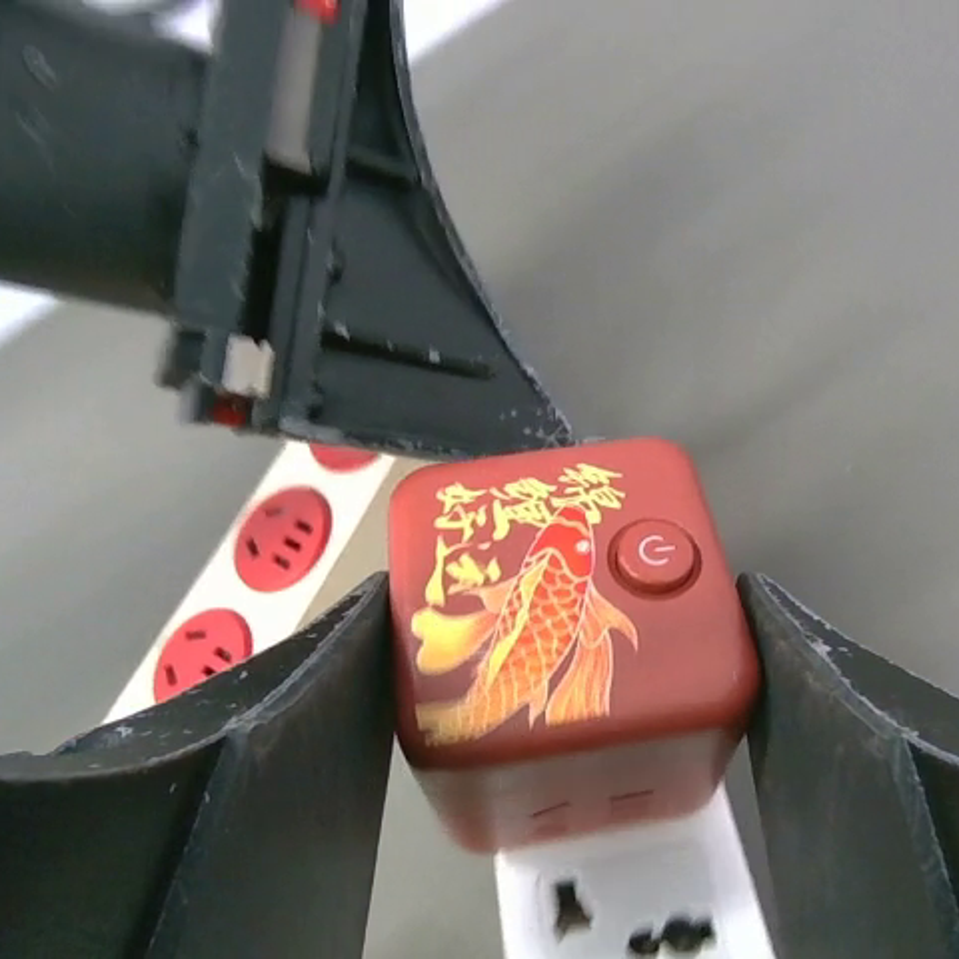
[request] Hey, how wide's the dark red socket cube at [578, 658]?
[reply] roughly 5.4 cm
